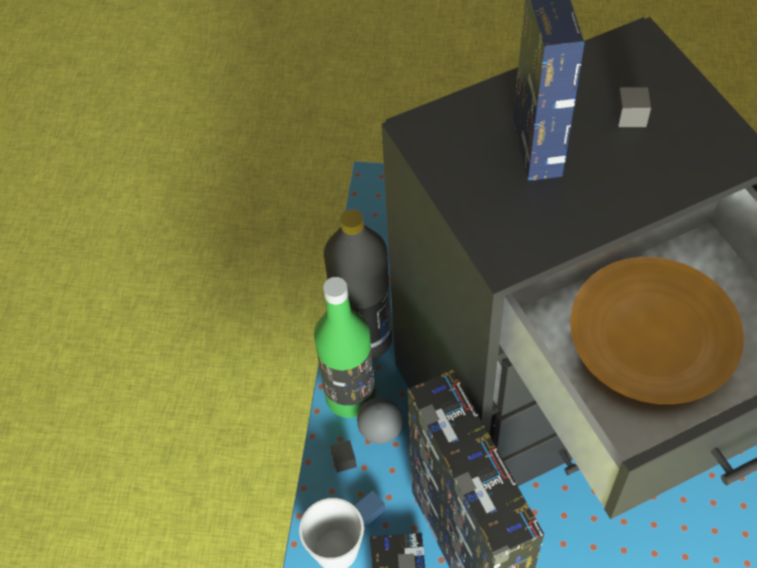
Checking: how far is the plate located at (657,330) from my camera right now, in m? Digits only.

1.15

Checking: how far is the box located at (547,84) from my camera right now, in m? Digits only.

0.98

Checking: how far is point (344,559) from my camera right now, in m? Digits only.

1.39

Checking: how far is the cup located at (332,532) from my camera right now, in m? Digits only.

1.47

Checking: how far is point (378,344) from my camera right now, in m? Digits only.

1.59

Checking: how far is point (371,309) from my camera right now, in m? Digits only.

1.50

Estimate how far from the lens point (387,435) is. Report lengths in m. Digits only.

1.51

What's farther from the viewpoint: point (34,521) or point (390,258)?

point (34,521)

